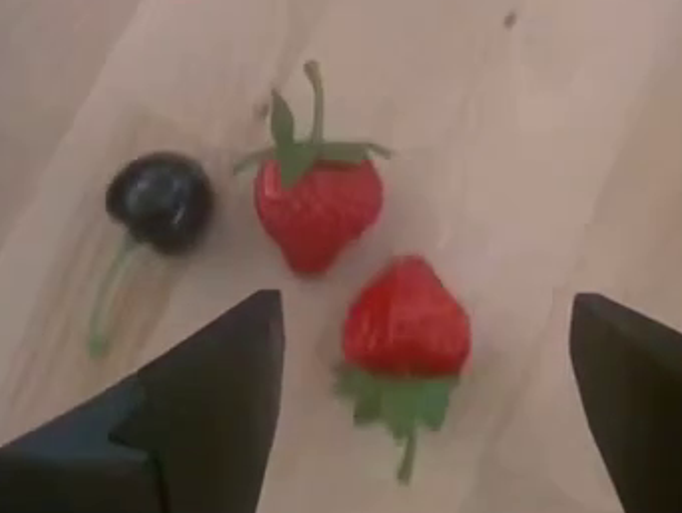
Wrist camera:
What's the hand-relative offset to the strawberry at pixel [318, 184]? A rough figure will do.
20 millimetres to the left / 13 millimetres up / 46 millimetres forward

